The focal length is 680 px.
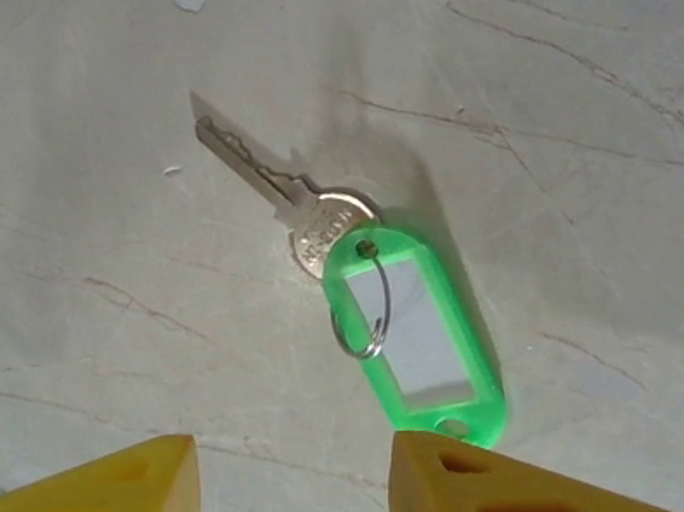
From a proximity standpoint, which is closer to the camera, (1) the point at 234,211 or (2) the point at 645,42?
(2) the point at 645,42

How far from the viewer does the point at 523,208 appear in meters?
0.11

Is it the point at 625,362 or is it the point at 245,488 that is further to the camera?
the point at 245,488

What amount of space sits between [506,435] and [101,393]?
0.318ft

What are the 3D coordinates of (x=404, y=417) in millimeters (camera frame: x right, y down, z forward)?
(12, 31, 136)

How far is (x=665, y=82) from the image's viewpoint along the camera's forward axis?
97 mm

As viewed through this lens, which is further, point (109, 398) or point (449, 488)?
point (109, 398)

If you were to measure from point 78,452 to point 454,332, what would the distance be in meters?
0.11

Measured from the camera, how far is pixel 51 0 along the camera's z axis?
12.5cm

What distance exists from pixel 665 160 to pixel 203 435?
0.370ft

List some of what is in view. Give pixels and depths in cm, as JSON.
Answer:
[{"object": "key", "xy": [286, 201], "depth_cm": 12.6}, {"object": "green tag", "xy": [414, 348], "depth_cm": 12.9}]

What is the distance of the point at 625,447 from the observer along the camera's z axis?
123 mm

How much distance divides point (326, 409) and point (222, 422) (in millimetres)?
28

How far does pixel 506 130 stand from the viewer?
107 mm

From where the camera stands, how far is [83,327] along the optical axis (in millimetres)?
159

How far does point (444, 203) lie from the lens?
0.379 ft

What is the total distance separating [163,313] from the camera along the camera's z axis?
14.8cm

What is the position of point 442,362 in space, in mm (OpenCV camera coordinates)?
(18, 19, 128)
